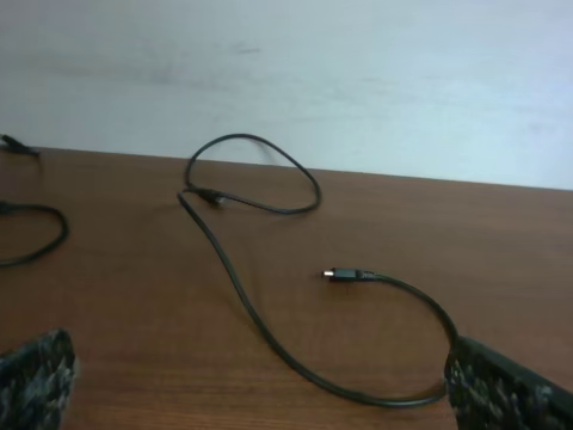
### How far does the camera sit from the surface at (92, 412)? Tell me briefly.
The camera is 249 mm from the surface at (92, 412).

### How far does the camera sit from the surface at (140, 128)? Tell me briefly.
The camera is 599 mm from the surface at (140, 128).

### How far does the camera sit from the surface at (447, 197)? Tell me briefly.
The camera is 588 mm from the surface at (447, 197).

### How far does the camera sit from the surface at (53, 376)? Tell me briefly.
The camera is 82 mm from the surface at (53, 376).

